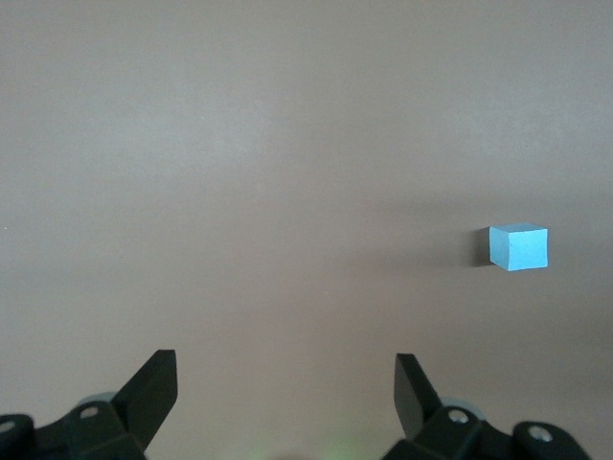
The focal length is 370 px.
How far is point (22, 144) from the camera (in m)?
0.598
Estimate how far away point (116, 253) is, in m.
0.628
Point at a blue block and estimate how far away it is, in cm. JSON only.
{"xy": [518, 244], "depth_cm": 54.7}
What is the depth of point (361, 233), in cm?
61.5
